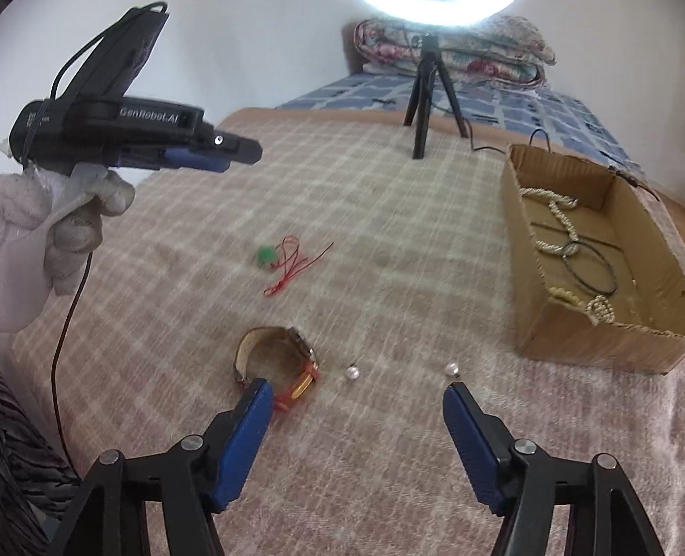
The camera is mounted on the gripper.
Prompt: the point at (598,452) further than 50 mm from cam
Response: yes

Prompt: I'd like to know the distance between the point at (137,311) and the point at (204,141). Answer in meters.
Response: 0.199 m

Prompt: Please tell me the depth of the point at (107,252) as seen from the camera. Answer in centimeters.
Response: 34.8 cm

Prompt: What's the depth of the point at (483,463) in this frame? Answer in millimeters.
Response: 66 mm

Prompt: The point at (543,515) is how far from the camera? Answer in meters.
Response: 0.039 m

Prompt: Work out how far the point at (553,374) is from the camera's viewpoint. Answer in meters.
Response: 0.177 m

